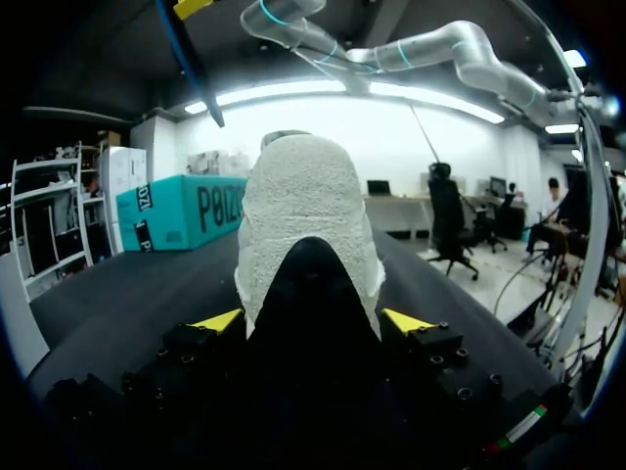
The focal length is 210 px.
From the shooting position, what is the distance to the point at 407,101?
8.893 feet

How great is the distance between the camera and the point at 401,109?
274.9cm

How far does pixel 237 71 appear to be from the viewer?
2330 millimetres

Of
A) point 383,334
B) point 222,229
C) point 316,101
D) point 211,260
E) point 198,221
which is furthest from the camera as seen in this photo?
point 316,101

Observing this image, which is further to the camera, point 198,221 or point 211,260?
point 198,221

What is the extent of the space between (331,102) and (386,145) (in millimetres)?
1140

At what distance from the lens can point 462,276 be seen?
1.68 meters

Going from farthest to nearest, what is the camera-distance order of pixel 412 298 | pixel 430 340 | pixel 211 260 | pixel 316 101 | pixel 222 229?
pixel 316 101, pixel 222 229, pixel 211 260, pixel 412 298, pixel 430 340

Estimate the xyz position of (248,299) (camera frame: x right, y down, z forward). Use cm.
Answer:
(-3.2, 2.9, 9.6)

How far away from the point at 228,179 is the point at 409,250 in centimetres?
49.4

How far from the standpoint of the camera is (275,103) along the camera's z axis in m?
2.83

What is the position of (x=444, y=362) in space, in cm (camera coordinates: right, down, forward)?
(4.5, 4.2, 5.2)

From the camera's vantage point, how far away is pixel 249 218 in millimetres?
103

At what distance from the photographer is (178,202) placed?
34.7cm

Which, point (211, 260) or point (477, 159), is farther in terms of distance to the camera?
point (477, 159)

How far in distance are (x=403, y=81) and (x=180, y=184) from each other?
340.3 centimetres

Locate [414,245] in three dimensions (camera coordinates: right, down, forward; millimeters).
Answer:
(1517, 74, 2867)

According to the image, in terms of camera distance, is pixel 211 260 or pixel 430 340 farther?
pixel 211 260

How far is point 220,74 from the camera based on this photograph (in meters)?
2.30

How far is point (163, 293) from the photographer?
0.633 feet

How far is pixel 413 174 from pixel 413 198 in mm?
784

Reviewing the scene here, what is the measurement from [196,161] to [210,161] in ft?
1.08

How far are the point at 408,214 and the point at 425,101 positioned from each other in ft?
7.07
